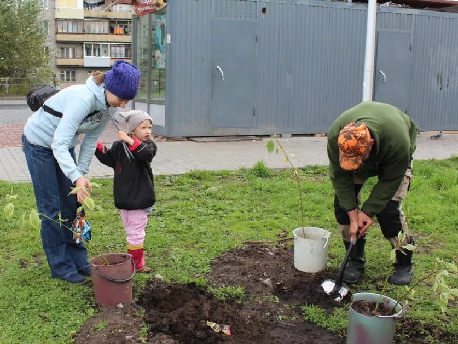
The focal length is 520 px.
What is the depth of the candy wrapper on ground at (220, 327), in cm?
320.5
